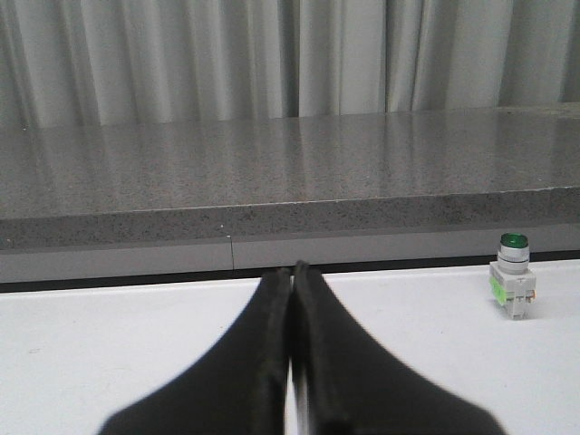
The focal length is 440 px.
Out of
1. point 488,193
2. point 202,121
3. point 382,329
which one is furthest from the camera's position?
point 202,121

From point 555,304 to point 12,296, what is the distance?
0.608 meters

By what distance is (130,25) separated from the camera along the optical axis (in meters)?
1.070

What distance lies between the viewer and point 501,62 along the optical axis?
1110 millimetres

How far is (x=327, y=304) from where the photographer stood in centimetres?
9.8

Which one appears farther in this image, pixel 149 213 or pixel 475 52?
pixel 475 52

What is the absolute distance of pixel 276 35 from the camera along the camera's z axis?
41.30 inches

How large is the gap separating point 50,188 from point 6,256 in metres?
0.123

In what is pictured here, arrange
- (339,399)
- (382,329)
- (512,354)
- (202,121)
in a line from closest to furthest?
(339,399) < (512,354) < (382,329) < (202,121)

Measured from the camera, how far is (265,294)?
0.106 m

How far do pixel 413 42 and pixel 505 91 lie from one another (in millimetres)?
303

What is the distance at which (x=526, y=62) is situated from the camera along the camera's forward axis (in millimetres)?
1161

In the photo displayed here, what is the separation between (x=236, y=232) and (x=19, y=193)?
1.023ft

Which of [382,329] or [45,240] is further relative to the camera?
[45,240]

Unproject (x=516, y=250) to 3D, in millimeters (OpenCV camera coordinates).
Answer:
(211, 50, 420)

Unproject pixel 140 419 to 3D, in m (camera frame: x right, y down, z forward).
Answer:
(-0.020, 0.029, 0.058)

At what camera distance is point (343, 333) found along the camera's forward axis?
85 mm

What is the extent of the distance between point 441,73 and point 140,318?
0.971 meters

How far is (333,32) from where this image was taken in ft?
3.526

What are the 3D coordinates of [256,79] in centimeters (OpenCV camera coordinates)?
(-8.7, -29.6, 111.5)

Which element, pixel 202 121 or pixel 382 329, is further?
pixel 202 121

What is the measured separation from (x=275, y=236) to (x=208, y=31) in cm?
70.8

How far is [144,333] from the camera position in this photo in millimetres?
450
